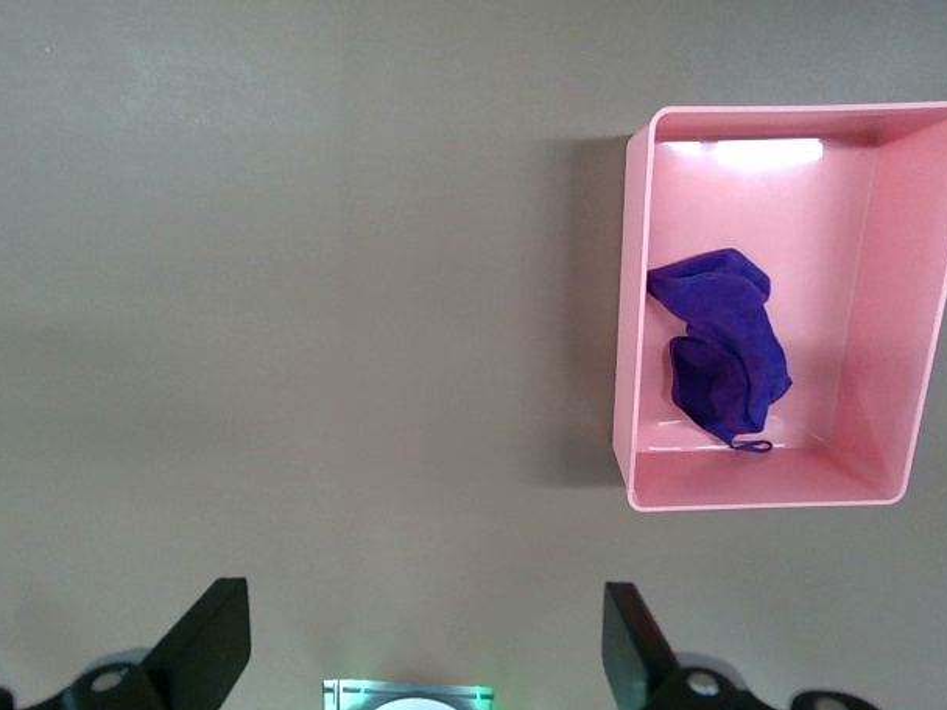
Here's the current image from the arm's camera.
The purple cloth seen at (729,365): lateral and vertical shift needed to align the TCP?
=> Go 0.237 m right and 0.028 m up.
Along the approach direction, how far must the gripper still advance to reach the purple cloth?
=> Roughly 0.361 m.
